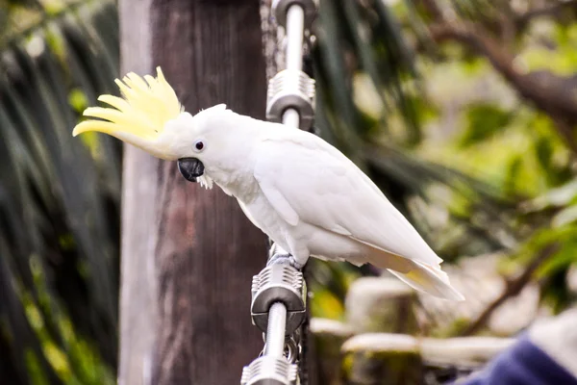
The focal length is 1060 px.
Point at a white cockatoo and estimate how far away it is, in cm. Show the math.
Position in the image: (275, 181)
Endpoints: (99, 97), (460, 294)
Apparent span = √((460 - 99)² + (294 - 97)²) = 411 px
Real span ≈ 47.0 cm
Depth = focal length · real span / apparent span = 1060 · 47.0 / 411 = 121.2 cm
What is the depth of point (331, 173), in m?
1.228
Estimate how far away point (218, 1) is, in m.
1.699
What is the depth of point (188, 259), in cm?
167.7
